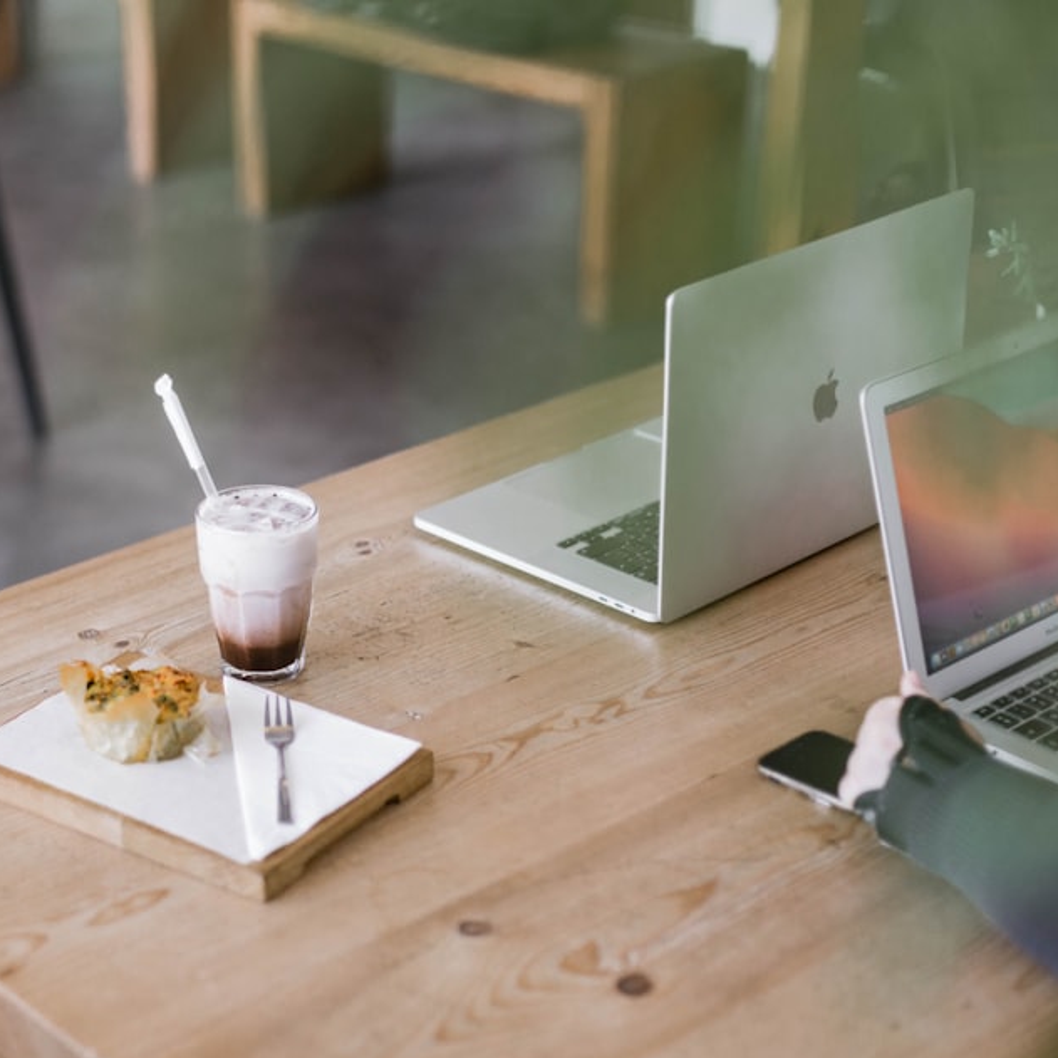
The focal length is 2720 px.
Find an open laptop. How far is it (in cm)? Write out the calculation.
Pixel: (736, 426)
Opposite edges: (540, 577), (968, 235)
Apparent size = √((968 − 540)² + (577 − 235)²) = 548 px
True size ≈ 36.5 cm
Depth = focal length × true size / apparent size = 2720 × 36.5 / 548 = 181.2 cm
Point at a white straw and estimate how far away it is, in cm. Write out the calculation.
Pixel: (183, 433)
Opposite edges: (161, 376), (212, 495)
Apparent size = √((212 − 161)² + (495 − 376)²) = 129 px
True size ≈ 8.3 cm
Depth = focal length × true size / apparent size = 2720 × 8.3 / 129 = 175.0 cm
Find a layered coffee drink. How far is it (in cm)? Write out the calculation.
Pixel: (259, 577)
Opposite edges: (255, 487), (264, 681)
Apparent size = √((264 − 255)² + (681 − 487)²) = 194 px
True size ≈ 12.4 cm
Depth = focal length × true size / apparent size = 2720 × 12.4 / 194 = 173.9 cm
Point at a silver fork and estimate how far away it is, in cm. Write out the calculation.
Pixel: (279, 741)
Opposite edges: (270, 691), (285, 822)
Apparent size = √((285 − 270)² + (822 − 691)²) = 132 px
True size ≈ 8.1 cm
Depth = focal length × true size / apparent size = 2720 × 8.1 / 132 = 166.9 cm
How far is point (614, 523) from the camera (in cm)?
194.5
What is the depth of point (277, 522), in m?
1.745
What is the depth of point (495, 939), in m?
1.510
